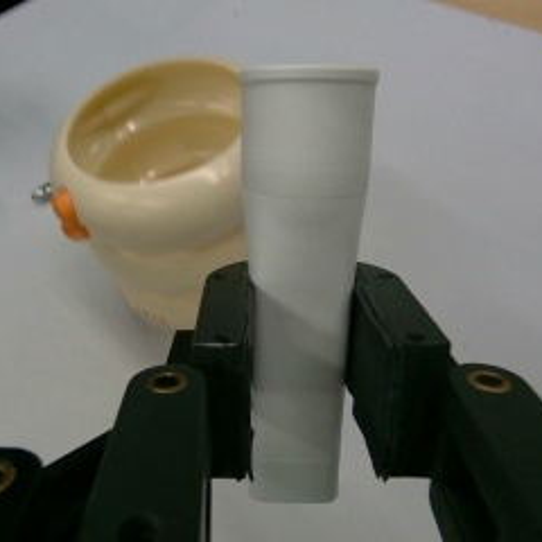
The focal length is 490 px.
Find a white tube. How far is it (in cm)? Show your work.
Pixel: (303, 281)
Edge pixels: (309, 66), (309, 502)
Size in pixels = 502 - 66 = 436 px
Physical size ≈ 7.9 cm
Distance from the camera = focal length * physical size / size in pixels = 490 * 7.9 / 436 = 8.9 cm
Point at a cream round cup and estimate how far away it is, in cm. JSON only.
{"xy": [152, 193], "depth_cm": 17.4}
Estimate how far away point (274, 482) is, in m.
0.094
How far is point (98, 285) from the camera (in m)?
0.279
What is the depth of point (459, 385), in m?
0.068
